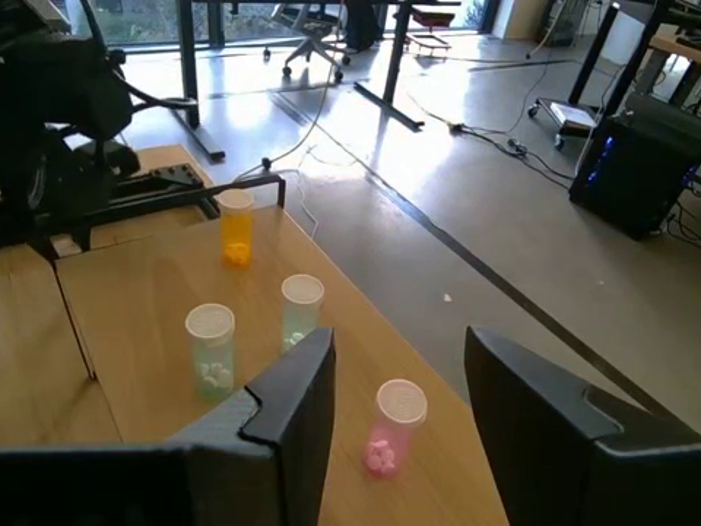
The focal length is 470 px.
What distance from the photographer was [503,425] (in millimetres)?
83

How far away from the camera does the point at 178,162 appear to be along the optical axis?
2.479ft

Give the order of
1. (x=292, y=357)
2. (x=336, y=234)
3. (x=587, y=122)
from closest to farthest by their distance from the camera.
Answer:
(x=292, y=357) < (x=336, y=234) < (x=587, y=122)

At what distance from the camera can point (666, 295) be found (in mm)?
2021

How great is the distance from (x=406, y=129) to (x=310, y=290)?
9.080 feet

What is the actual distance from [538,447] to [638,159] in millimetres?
2591

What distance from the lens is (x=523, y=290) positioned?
6.281ft

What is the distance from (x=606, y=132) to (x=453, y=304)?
1331 millimetres

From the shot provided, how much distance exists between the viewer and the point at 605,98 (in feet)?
11.170

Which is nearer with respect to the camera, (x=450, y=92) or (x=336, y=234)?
(x=336, y=234)

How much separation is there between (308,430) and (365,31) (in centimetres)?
385.1

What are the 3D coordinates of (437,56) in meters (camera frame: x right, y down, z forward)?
(0.751, -1.781, 4.049)

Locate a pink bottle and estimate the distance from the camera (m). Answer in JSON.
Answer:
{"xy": [395, 424], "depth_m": 0.235}

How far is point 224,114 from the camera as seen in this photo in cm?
273.3

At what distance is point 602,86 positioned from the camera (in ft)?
11.910

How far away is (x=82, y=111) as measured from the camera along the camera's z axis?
0.396 metres

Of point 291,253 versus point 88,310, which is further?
point 291,253

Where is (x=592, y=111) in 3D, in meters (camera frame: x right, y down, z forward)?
(1.659, -1.037, 3.185)
